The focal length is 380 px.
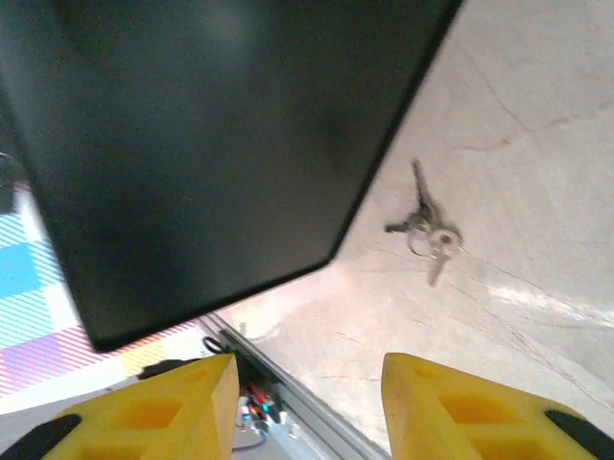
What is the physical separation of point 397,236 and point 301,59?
0.131m

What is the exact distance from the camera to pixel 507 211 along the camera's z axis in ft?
0.553

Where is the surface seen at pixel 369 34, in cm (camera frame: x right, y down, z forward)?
(2.6, -7.6, 14.4)

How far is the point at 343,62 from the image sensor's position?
147 mm

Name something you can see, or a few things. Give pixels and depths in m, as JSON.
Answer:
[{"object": "key", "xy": [425, 230], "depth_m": 0.212}]

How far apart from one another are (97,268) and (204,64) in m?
0.101

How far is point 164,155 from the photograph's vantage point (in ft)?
0.446

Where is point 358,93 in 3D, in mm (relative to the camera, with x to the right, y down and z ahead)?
(25, -61, 166)

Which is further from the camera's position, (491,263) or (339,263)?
(339,263)

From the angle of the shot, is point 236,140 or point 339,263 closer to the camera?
point 236,140

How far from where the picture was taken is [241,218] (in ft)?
0.627

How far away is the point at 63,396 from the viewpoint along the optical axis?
28.15 inches

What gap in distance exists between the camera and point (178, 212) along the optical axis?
0.162 metres

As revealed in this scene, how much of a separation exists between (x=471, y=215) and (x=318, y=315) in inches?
7.51

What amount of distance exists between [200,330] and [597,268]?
767mm

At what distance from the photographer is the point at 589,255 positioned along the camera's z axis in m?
0.145

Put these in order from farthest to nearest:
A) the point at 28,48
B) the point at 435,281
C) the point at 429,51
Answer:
the point at 435,281 > the point at 429,51 > the point at 28,48

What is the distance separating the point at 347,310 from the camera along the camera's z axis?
0.981 feet
